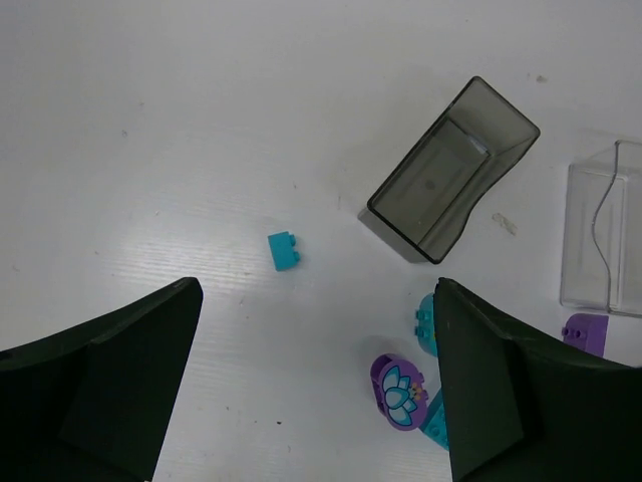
please estimate depth for the dark grey tray at (451, 171)
A rough figure will do. Answer: Close to 16 inches.
Work out how far pixel (563, 129) is from pixel (388, 34). A rough figure will do. Answer: Around 8 inches.
How far is the small teal brick at (284, 250) from where the picture was taken? A rough figure will do. Answer: Around 14 inches.
From the camera's point of view, is pixel (563, 129) more than 6.8 inches away? Return a boolean. Answer: true
Which one is more in the foreground, pixel (90, 405) or pixel (286, 64)? Answer: Pixel (90, 405) is nearer the lens.
